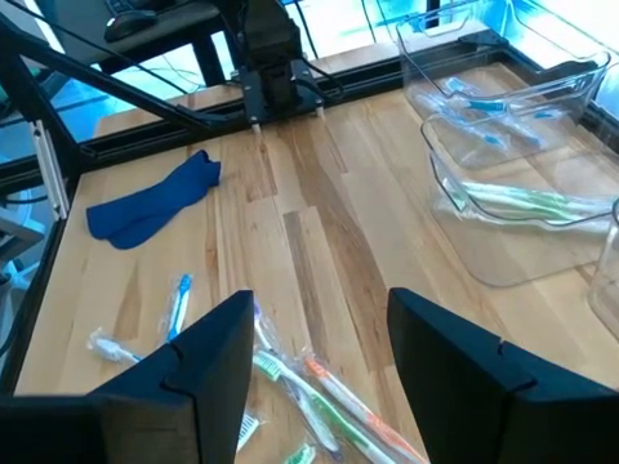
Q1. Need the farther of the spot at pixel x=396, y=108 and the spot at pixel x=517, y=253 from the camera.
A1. It's the spot at pixel x=396, y=108.

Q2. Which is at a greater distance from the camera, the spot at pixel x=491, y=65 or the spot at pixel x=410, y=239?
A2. The spot at pixel x=491, y=65 is further.

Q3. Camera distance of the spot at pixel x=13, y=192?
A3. Looks like 68.8 cm.

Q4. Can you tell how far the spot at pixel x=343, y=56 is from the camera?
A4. Close to 79.4 cm.

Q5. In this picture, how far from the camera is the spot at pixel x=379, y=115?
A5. Looks like 65.3 cm.

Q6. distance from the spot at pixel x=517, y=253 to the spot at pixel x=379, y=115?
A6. Looks like 31.4 cm.

